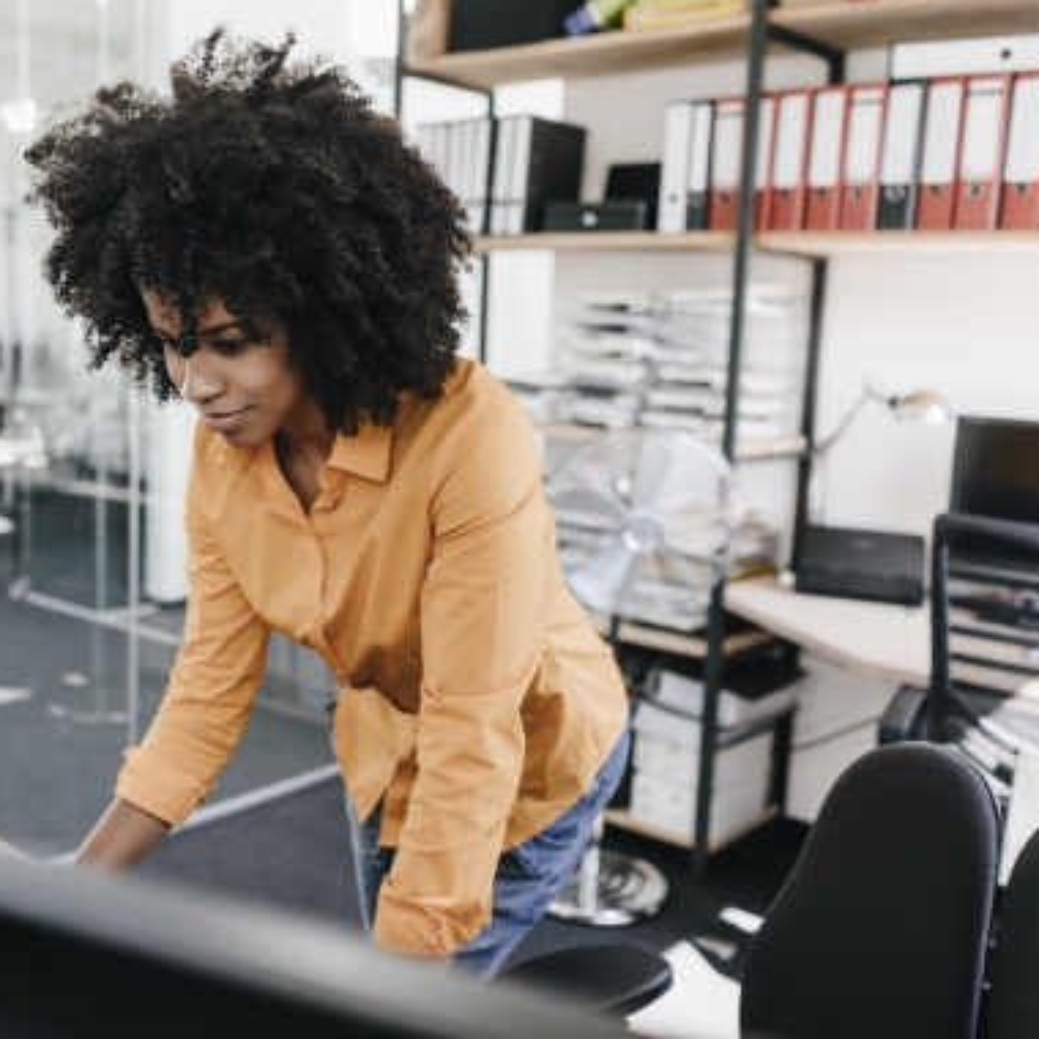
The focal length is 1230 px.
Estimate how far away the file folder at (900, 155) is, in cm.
244.5
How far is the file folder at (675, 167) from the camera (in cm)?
276.2
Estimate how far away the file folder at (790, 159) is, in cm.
258.4
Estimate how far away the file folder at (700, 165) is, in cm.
271.9
